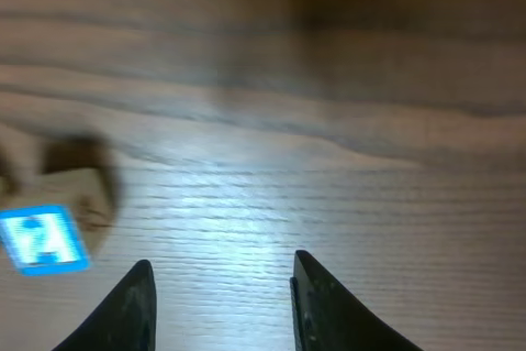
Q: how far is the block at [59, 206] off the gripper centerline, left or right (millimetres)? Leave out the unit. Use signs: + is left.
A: +55
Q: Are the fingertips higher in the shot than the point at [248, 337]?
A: yes
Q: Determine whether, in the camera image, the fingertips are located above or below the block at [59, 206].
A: below
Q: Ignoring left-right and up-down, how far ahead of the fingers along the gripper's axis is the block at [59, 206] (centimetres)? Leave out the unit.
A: 3.6
